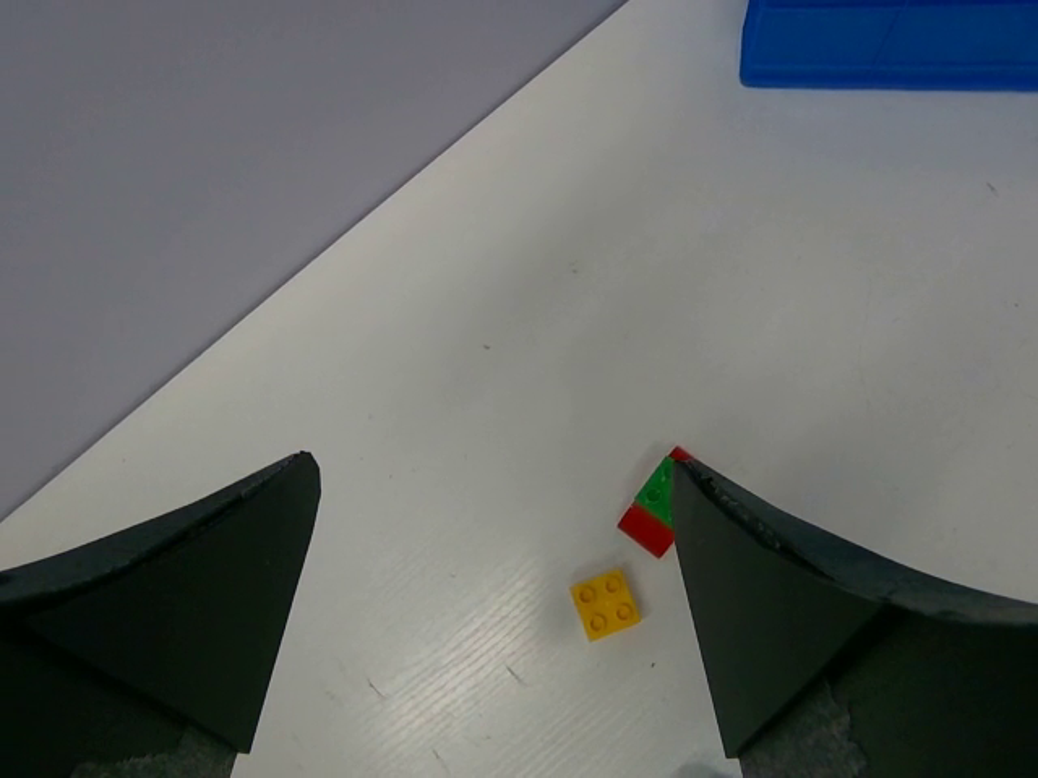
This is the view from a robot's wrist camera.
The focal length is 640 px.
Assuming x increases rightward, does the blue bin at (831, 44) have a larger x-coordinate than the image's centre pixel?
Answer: yes
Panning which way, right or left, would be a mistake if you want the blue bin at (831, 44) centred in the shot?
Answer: left
